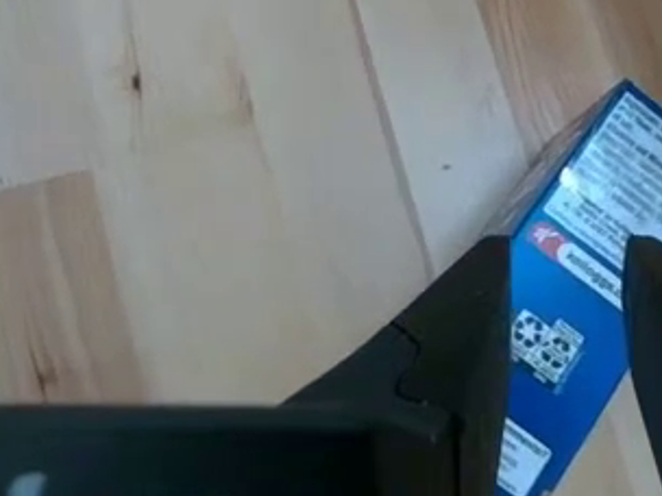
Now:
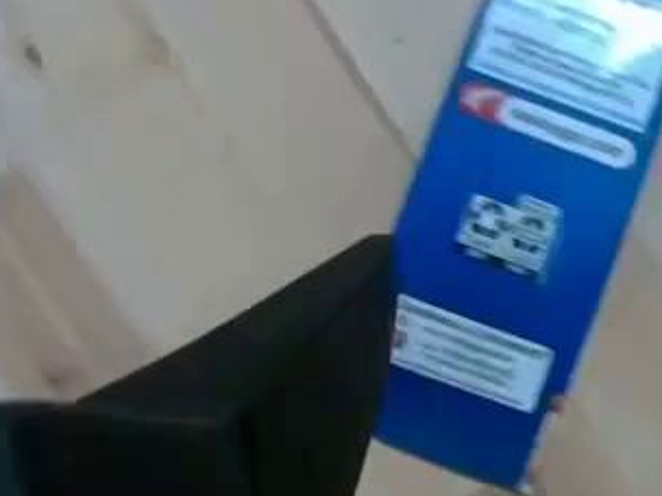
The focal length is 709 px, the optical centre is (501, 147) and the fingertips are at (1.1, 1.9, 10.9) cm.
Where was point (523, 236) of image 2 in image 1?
[550, 351]
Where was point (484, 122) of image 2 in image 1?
[545, 256]
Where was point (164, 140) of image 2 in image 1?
[223, 190]
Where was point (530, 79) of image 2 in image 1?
[585, 232]
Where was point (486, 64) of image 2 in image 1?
[557, 212]
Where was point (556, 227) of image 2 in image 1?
[576, 351]
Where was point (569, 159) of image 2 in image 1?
[599, 301]
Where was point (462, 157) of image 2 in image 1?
[520, 277]
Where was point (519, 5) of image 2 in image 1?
[588, 175]
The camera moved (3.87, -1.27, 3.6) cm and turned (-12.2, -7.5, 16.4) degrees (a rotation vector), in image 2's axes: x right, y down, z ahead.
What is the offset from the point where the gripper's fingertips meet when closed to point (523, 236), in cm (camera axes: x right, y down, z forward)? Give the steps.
In image 1: (550, 351)
Lens distortion: small
Corrected for the turn = (550, 351) rotated by (12.2, 7.5, -16.4) degrees = (674, 164)
Shift in x = 674 - 523 = 151 px
Pixels from centre = 674 - 501 = 173 px
Depth = (focal length * move right - pixels from centre * move ahead) / shift = (709 * 3.87 - 173 * 3.6) / 151 = (2743.83 - 622.8) / 151 = 2121.03 / 151 = 14.0 cm
Right of the camera = (x - centre x) * depth / focal length = (523 - 501) * 14.0 / 709 = 0.4 cm
Down from the camera = (y - centre y) * depth / focal length = (236 - 147) * 14.0 / 709 = 1.8 cm
Offset = (right, down, depth) - fingertips = (0.4, 1.8, 14.0) - (1.1, 1.9, 10.9) = (-0.7, -0.1, 3.1) cm
Is that point where the fingertips would close? no
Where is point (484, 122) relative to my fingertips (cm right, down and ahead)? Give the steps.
In image 1: (545, 256)
Lens distortion: small
Corrected for the turn = (545, 256) rotated by (12.2, 7.5, -16.4) degrees = (646, 76)
Shift in x = 646 - 484 = 162 px
Pixels from centre = 646 - 501 = 145 px
Depth = (focal length * move right - pixels from centre * move ahead) / shift = (709 * 3.87 - 145 * 3.6) / 162 = (2743.83 - 522) / 162 = 2221.83 / 162 = 13.7 cm
Right of the camera = (x - centre x) * depth / focal length = (484 - 501) * 13.7 / 709 = -0.3 cm
Down from the camera = (y - centre y) * depth / focal length = (122 - 147) * 13.7 / 709 = -0.5 cm
Offset = (right, down, depth) - fingertips = (-0.3, -0.5, 13.7) - (1.1, 1.9, 10.9) = (-1.4, -2.4, 2.8) cm
Is that point where the fingertips would close? no
